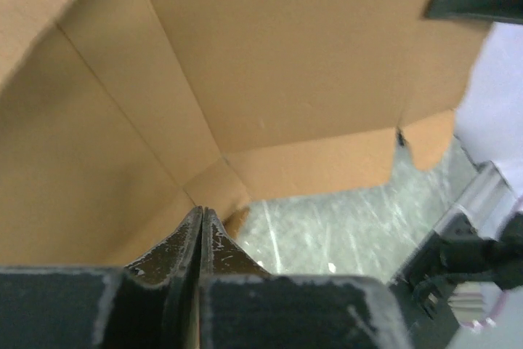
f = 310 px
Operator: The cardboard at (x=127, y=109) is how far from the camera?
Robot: 0.245 m
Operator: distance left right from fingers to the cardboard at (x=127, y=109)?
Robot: Left: 0.065 m
